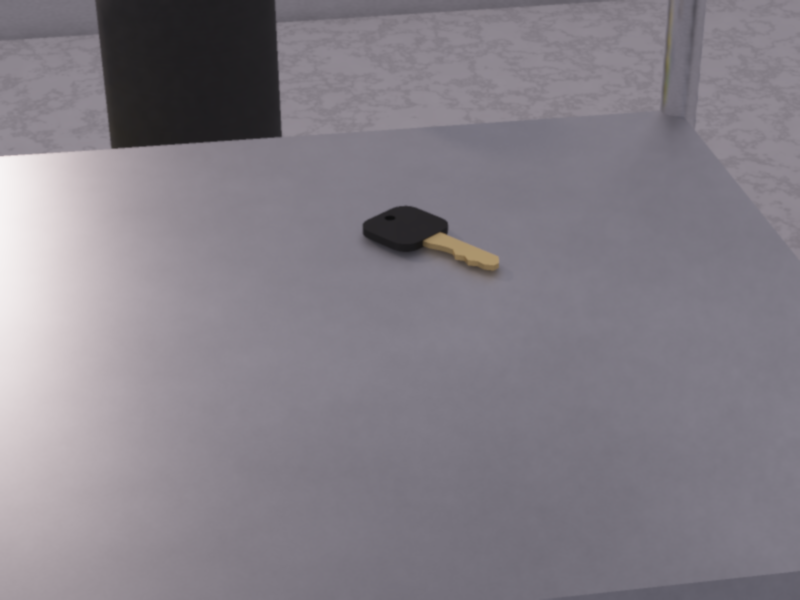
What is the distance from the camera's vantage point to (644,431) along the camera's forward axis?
17.57 inches

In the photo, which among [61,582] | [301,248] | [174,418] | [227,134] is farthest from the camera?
[227,134]

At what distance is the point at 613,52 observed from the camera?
11.701 feet

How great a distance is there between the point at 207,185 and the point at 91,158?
0.054 m

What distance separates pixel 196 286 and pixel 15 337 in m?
0.062

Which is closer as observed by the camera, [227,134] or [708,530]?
[708,530]

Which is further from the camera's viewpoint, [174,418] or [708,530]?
[174,418]

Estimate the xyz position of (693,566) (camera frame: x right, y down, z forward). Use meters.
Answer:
(0.073, 0.066, 0.394)

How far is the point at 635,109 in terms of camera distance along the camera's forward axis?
3275 mm

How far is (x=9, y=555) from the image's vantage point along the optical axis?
0.401 meters

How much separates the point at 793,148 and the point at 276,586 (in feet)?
9.334

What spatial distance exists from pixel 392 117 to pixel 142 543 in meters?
2.880

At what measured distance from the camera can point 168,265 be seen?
0.536 meters

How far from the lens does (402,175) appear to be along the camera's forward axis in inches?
23.53

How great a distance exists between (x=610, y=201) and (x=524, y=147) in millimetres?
56

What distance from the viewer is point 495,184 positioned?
59.0 centimetres

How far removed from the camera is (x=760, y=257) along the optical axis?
1.762 ft

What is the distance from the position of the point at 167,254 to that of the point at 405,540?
0.178m

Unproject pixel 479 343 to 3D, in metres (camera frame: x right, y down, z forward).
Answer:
(0.025, 0.013, 0.489)

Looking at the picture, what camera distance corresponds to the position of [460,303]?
511 millimetres

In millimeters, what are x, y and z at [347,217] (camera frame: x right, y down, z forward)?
(-19, -30, 567)

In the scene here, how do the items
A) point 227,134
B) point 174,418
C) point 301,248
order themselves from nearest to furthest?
point 174,418
point 301,248
point 227,134
